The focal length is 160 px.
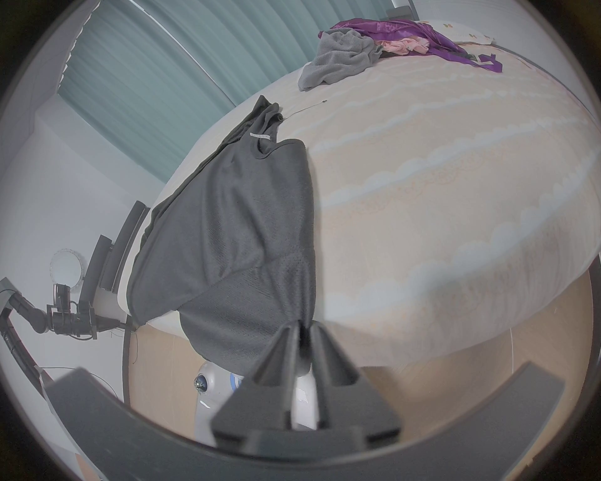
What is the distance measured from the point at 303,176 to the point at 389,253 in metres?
0.089

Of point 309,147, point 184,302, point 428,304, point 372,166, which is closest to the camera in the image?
point 428,304

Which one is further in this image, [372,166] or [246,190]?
[246,190]

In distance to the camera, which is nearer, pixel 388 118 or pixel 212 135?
pixel 388 118

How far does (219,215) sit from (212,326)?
0.110 meters

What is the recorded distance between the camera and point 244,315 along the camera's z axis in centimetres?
10.0

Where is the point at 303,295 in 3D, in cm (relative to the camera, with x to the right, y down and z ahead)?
(0.2, 3.2, 8.9)

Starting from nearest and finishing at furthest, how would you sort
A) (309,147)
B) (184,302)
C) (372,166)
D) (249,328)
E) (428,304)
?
(428,304)
(249,328)
(372,166)
(184,302)
(309,147)

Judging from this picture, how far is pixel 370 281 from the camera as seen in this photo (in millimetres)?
84

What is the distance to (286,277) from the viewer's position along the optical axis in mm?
98

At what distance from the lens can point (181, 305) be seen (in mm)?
143

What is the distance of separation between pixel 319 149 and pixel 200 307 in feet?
0.649

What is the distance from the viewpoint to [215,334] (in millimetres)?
107

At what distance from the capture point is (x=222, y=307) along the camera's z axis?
0.112 meters

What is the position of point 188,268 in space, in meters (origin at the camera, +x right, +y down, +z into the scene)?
(-0.127, 0.032, 0.161)

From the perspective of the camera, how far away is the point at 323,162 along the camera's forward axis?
0.148m

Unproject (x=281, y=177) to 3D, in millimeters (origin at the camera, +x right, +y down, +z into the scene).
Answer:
(-16, -55, 137)

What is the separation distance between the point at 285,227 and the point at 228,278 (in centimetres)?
6.1

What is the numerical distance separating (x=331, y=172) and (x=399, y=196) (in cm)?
6.3

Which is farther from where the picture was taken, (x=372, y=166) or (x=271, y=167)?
(x=271, y=167)

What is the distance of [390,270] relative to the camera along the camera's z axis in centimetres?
8.1

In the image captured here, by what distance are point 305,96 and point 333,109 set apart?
6.29 inches

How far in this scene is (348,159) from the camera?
0.135 meters
